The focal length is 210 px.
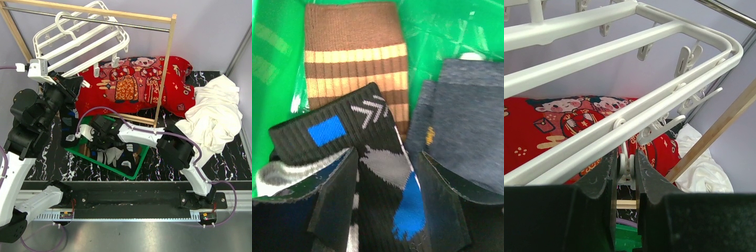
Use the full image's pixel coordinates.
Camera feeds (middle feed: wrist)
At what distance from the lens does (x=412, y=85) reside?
0.16m

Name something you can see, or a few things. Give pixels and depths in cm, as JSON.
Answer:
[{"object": "black sock", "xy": [370, 123], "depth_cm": 14.0}]

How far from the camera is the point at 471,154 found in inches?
5.95

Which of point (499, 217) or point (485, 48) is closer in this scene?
point (499, 217)

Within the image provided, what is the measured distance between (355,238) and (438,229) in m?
0.08

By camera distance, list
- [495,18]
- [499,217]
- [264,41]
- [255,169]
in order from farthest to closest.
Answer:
[495,18] → [255,169] → [264,41] → [499,217]

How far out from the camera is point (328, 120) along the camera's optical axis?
0.445ft

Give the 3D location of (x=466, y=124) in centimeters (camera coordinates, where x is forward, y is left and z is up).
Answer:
(14.9, -6.6, 0.1)

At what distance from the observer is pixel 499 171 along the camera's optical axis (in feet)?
0.51

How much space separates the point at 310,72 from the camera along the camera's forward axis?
14.1cm

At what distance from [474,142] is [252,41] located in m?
0.15

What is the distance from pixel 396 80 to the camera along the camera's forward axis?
14.6 cm

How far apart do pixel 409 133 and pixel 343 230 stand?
0.08m

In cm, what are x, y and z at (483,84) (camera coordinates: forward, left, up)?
(14.7, -7.7, 3.1)

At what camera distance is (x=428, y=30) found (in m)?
0.15

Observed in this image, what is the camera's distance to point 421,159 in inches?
4.95

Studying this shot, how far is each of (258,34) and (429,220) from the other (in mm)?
121

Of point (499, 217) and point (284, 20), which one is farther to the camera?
point (284, 20)
